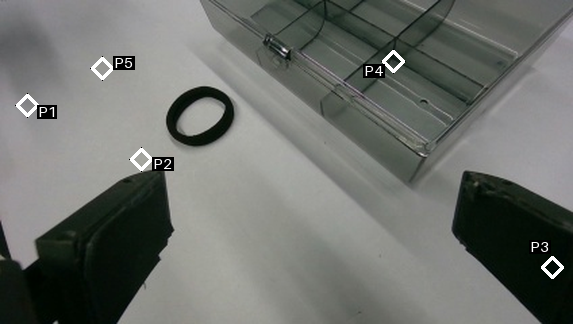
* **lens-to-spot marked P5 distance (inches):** 10
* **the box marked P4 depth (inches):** 7
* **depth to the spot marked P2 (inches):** 8
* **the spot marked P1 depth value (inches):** 10
